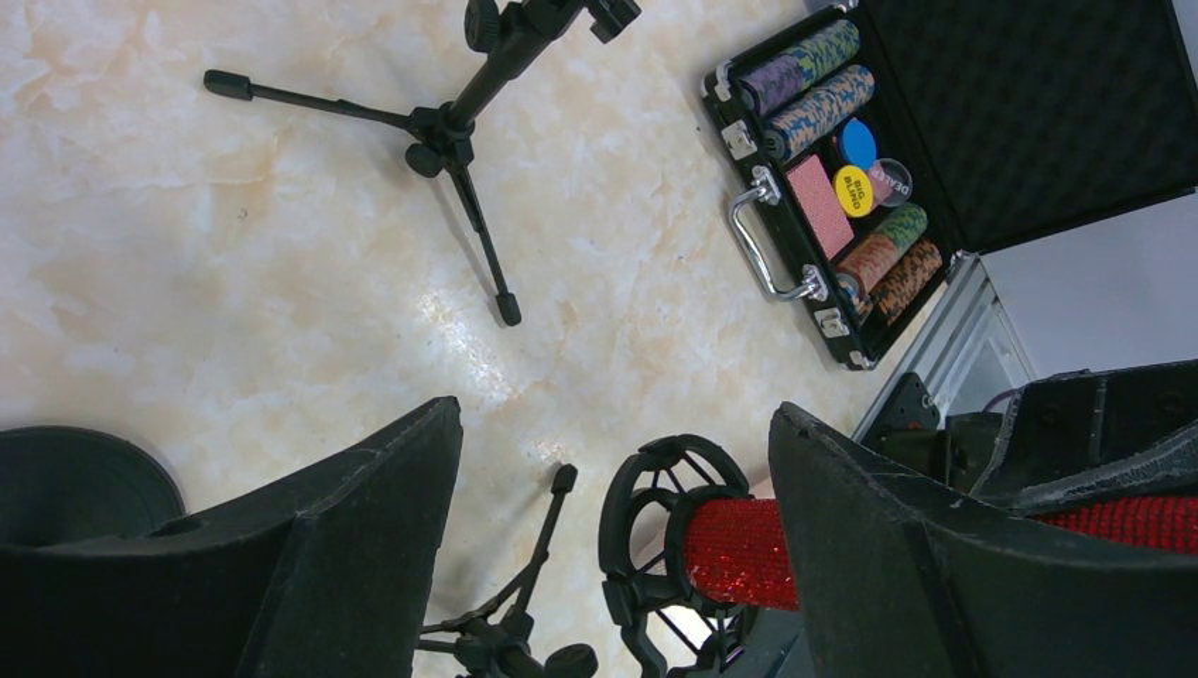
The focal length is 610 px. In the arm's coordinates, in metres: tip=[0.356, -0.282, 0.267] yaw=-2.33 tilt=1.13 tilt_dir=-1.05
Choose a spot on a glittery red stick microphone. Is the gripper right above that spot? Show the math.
Glittery red stick microphone: pixel (733, 550)
Spot straight below the gripper: (390, 434)
Offset right in the picture ≈ 0.084 m
Offset up in the picture ≈ -0.045 m
Picture right, in the arm's axes = (cos(yaw), sin(yaw)) = (cos(-2.33), sin(-2.33)) = (-0.688, -0.725)
Picture up, in the arm's axes = (-sin(yaw), cos(yaw)) = (0.725, -0.688)
Move = offset right · picture right + offset up · picture up = 0.084 · (-0.688, -0.725) + (-0.045) · (0.725, -0.688) = (-0.090, -0.030) m
Target = tip + move = (0.356, -0.282) + (-0.090, -0.030) = (0.266, -0.312) m
Length of the move = √((-0.090)² + (-0.030)²) = 0.095 m
Lined up (within 0.02 m)? 0.095 ≥ 0.02, so no
